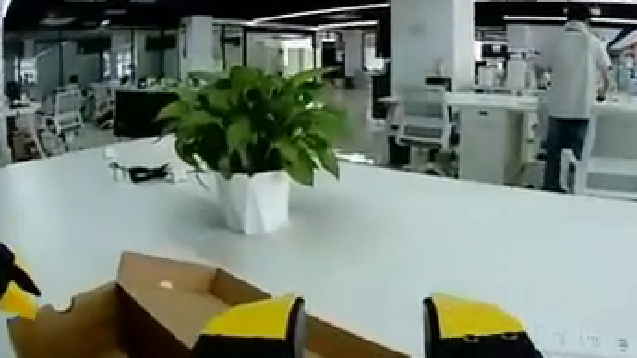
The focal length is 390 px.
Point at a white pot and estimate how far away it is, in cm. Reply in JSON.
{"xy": [252, 190], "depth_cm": 68.9}
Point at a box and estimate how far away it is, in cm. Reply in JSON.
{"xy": [176, 347], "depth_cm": 28.9}
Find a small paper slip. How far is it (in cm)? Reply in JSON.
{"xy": [591, 342], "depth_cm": 36.2}
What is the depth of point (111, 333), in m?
0.337
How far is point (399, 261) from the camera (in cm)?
61.9
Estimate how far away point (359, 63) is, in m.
5.602
